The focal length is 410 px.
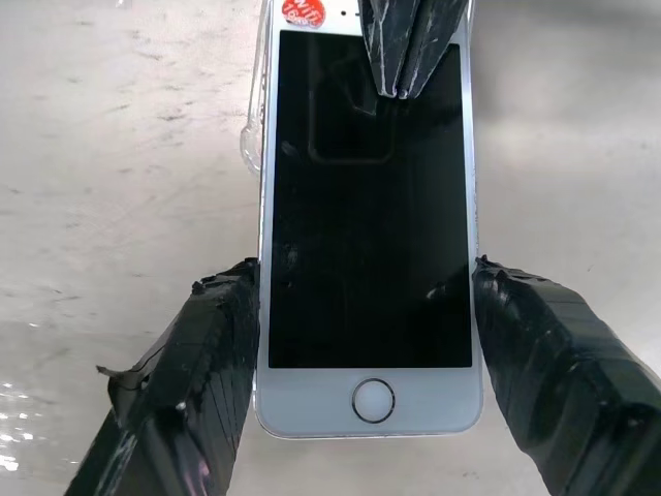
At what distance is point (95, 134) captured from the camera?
11.8 cm

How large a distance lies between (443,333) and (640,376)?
4.4 centimetres

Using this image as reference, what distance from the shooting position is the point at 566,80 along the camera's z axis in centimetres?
12.5

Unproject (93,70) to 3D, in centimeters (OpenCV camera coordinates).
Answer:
(-6.8, -5.2, 11.9)

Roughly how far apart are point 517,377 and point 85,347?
4.43 inches

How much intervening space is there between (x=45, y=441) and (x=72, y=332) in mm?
32

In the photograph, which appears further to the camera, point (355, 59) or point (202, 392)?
point (355, 59)

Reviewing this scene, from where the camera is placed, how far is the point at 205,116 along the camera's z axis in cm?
12.0

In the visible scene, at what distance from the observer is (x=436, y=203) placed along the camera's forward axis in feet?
0.34

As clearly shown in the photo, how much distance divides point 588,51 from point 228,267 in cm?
12.9

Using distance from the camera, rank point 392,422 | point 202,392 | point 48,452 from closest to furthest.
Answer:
point 202,392
point 392,422
point 48,452

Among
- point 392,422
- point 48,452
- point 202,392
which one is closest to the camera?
point 202,392

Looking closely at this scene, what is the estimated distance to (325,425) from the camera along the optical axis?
9.2 centimetres

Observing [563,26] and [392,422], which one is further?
[563,26]

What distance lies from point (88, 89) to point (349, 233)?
8.9cm

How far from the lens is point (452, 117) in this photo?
0.11 metres

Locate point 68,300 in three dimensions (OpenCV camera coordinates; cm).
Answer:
(-7.4, 1.5, 11.6)

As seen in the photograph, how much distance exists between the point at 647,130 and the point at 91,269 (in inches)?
6.82

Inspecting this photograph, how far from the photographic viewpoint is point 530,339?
7.1 centimetres

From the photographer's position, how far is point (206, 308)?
2.90 inches

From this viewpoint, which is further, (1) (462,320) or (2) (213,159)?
(2) (213,159)

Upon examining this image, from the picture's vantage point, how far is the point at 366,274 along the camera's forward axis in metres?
0.10

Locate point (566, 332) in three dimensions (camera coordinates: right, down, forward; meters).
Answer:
(0.038, 0.014, 0.064)
